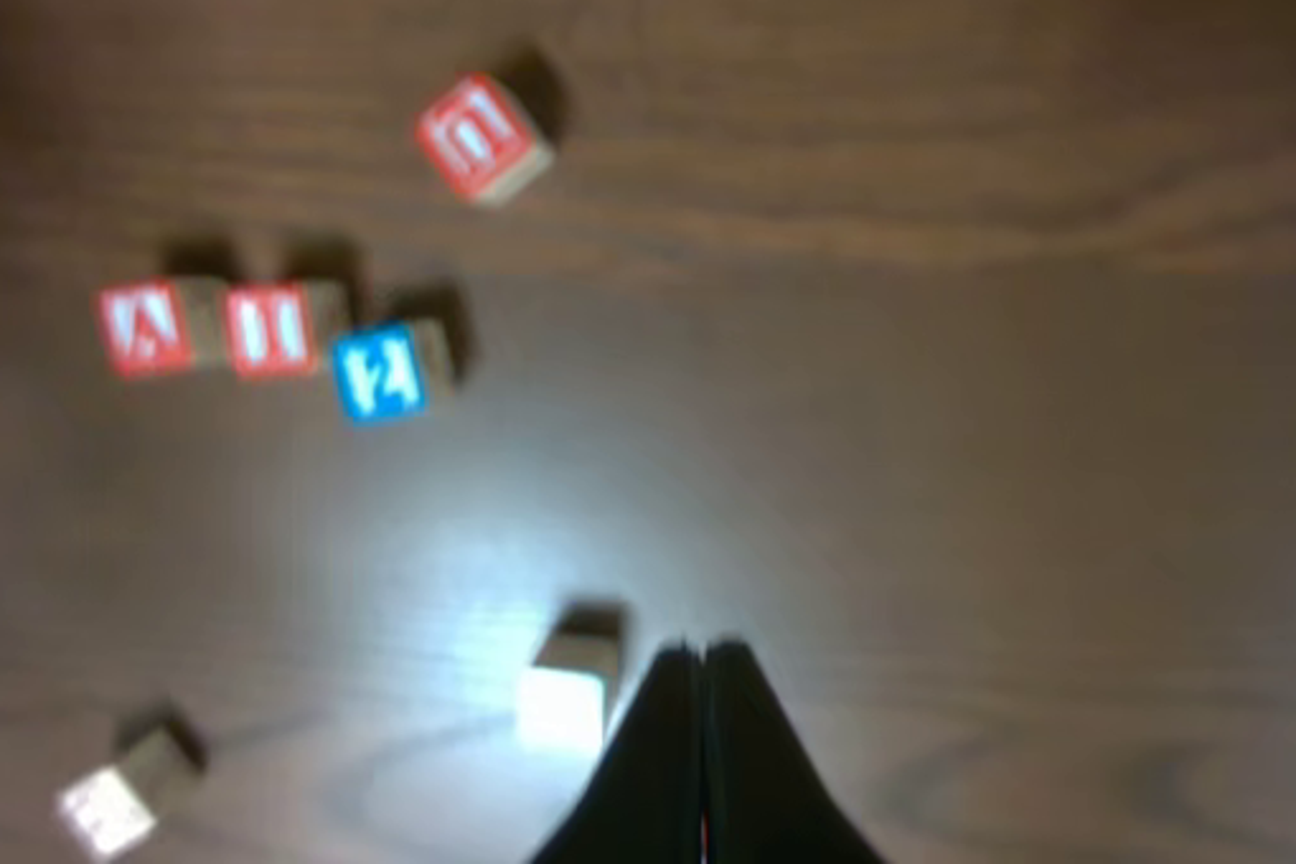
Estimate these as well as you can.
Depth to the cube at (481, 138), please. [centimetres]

Around 27.3 centimetres.

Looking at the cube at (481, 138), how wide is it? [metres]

0.034 metres, roughly.

